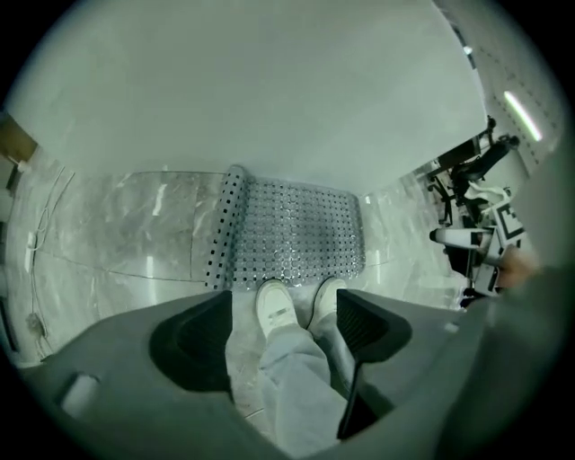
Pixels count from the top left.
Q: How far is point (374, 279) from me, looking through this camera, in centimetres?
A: 51.8 centimetres
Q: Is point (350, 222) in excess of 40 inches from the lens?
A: nope
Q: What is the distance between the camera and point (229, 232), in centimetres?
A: 34.8 centimetres
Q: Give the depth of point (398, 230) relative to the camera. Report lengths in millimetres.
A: 647 millimetres
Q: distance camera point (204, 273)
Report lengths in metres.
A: 0.335 metres
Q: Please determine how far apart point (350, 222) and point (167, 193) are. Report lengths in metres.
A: 0.666 metres
